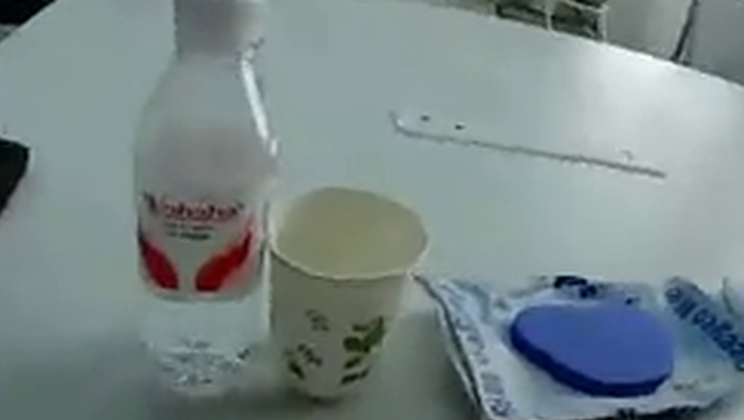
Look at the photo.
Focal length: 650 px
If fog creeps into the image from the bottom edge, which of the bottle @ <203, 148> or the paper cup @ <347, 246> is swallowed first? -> the paper cup
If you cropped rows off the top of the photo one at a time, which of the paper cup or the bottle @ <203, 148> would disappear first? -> the bottle
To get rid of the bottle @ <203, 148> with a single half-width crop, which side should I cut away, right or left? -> left
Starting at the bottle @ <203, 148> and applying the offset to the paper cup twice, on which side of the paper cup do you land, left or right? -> right
